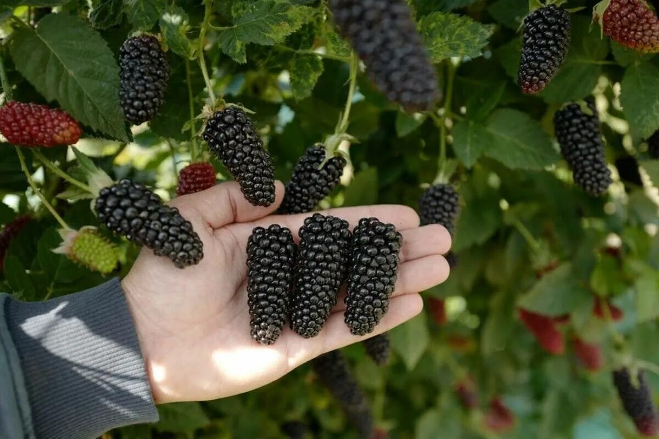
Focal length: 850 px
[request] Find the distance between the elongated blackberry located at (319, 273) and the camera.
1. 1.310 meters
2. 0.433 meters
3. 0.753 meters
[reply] 2
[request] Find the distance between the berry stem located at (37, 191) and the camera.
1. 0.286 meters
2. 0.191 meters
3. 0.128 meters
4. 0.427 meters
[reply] 4
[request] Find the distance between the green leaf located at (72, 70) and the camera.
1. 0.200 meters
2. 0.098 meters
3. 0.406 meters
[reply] 3
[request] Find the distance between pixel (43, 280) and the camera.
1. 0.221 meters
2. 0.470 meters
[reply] 2
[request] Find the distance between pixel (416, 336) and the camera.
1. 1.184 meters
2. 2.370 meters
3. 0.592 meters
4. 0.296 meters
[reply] 3
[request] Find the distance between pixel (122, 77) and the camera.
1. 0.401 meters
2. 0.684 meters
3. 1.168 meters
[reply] 1
